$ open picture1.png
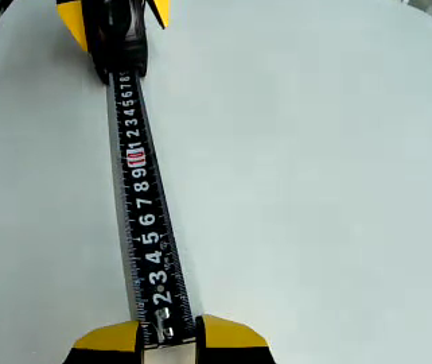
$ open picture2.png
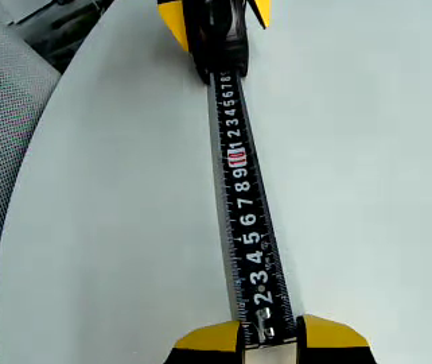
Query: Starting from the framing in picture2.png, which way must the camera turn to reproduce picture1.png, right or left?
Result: Right.
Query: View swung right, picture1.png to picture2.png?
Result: No.
